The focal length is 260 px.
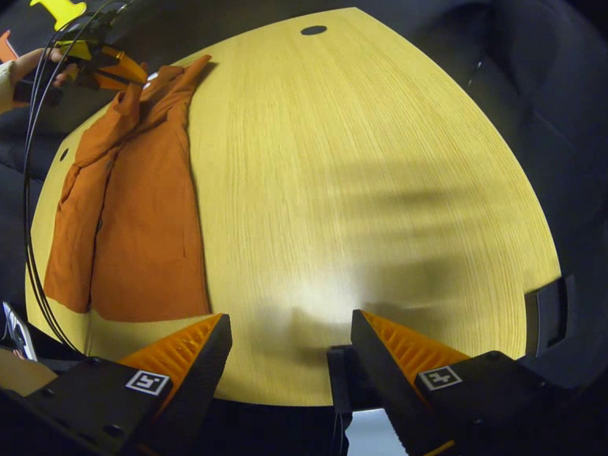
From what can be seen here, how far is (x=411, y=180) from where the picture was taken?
0.22 metres

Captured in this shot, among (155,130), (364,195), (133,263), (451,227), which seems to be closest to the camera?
(451,227)

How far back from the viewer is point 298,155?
262mm

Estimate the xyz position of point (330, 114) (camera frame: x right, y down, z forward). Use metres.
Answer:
(0.033, -0.148, 0.268)

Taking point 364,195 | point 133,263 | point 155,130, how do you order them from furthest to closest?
1. point 155,130
2. point 133,263
3. point 364,195

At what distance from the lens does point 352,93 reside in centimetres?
27.1

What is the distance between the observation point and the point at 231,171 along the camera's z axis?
11.10 inches

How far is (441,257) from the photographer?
0.19m

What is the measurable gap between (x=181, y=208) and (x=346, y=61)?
13.02 inches

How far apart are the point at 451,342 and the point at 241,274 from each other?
203 millimetres

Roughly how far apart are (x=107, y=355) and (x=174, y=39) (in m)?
0.77

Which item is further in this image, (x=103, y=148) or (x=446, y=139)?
(x=103, y=148)

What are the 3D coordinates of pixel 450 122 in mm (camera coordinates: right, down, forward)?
(160, -125, 219)

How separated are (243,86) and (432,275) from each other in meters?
0.39

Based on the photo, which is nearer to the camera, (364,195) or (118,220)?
(364,195)

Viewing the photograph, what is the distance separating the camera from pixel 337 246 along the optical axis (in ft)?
0.72

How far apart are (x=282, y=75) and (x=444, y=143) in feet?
0.87

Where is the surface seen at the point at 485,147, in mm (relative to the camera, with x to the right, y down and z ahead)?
(188, -89, 200)

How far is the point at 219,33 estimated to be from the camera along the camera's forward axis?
0.43 metres

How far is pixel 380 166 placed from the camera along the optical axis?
0.755ft

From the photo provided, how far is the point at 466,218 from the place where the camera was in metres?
0.19

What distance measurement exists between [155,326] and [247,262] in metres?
0.15
